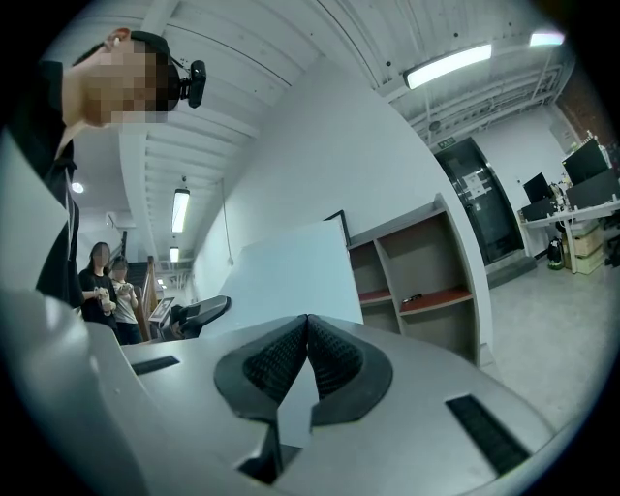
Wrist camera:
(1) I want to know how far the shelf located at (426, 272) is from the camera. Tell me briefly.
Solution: Estimated at 47.8 cm.
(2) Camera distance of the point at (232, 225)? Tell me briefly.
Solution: Roughly 160.3 cm.
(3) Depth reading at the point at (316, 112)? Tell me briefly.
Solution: Estimated at 80.4 cm.
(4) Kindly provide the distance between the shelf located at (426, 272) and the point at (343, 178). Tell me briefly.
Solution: It comes to 58.1 cm.
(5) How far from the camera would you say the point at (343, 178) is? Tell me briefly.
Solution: Looks like 70.8 cm.
